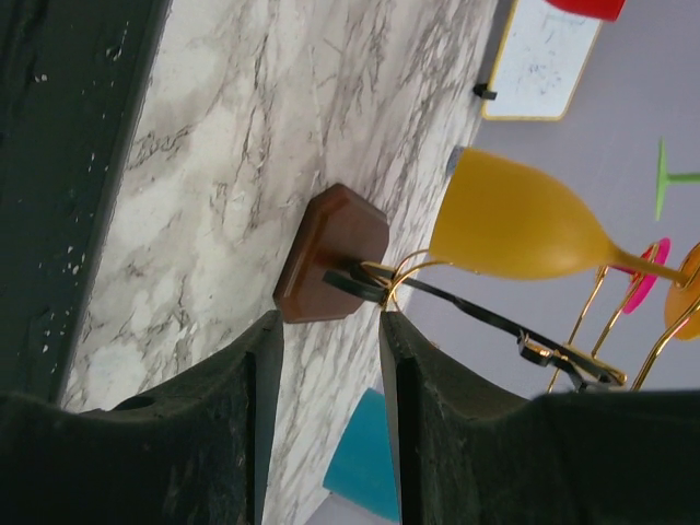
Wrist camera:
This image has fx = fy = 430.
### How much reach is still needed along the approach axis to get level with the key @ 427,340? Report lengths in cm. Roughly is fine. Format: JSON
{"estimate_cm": null}

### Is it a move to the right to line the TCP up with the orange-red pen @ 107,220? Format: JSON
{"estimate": null}

